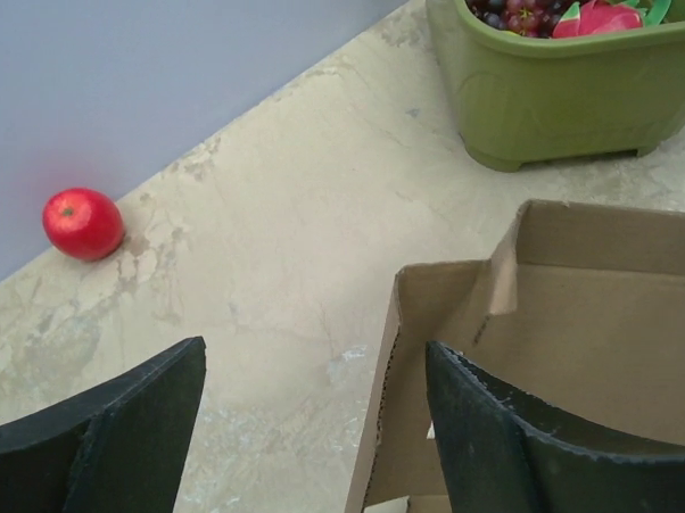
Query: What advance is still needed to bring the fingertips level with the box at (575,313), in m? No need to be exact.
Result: 0.02 m
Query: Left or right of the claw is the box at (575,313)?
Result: right
